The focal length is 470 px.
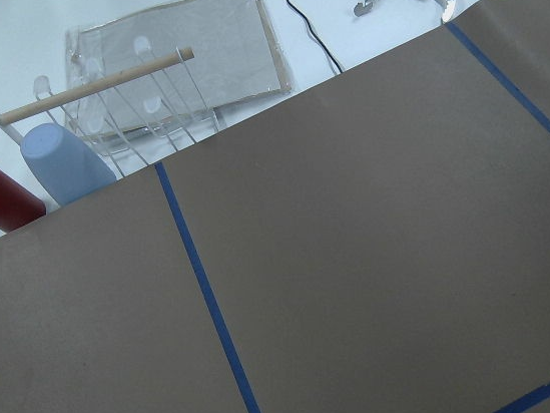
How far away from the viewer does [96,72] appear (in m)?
0.761

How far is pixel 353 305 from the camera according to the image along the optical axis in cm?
44.5

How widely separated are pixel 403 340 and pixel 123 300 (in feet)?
0.941

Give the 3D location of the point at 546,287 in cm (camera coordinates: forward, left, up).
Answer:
(41.9, -25.0, -7.4)

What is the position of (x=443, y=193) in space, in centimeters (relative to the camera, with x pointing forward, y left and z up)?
(48.0, -17.5, 1.3)

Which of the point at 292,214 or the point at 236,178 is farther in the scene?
the point at 236,178

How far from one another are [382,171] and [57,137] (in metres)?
0.367

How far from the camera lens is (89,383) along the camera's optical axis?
459 millimetres

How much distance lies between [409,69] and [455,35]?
7.7 centimetres

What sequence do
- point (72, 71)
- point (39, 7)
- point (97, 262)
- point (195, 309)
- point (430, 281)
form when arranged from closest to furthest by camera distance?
point (430, 281), point (195, 309), point (97, 262), point (72, 71), point (39, 7)

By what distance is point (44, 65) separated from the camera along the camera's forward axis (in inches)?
32.82

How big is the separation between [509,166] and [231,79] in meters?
0.430

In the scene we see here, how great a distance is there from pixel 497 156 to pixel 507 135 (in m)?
0.029

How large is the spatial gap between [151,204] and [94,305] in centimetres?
12.5

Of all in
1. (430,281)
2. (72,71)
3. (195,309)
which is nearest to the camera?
(430,281)

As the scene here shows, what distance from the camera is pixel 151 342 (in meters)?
0.467

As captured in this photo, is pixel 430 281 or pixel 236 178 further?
pixel 236 178

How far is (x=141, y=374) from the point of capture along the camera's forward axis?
0.453 meters

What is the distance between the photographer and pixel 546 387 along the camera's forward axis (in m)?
0.382

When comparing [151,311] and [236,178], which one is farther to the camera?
[236,178]

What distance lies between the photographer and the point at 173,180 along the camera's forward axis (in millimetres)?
550

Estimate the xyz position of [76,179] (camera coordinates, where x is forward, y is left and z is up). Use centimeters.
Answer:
(56.5, 23.6, 3.2)

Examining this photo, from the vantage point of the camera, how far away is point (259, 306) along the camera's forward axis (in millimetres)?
462
